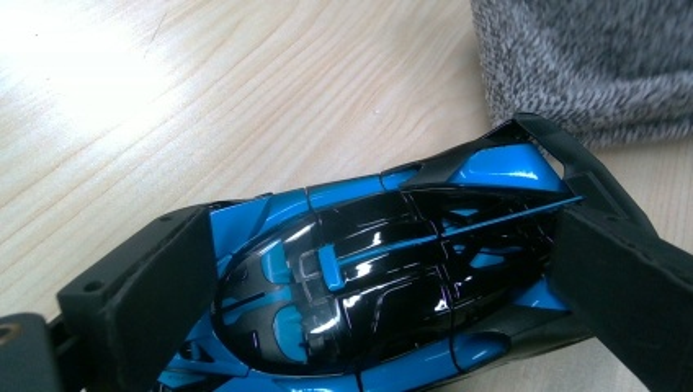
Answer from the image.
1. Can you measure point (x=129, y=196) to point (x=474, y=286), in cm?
12.3 centimetres
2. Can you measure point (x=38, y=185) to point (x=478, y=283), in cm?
15.7 centimetres
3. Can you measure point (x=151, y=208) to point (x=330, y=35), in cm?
12.3 centimetres
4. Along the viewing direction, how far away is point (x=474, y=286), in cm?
8.9 centimetres
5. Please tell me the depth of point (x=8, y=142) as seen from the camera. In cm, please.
14.1 centimetres
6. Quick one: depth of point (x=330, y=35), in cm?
18.6 centimetres
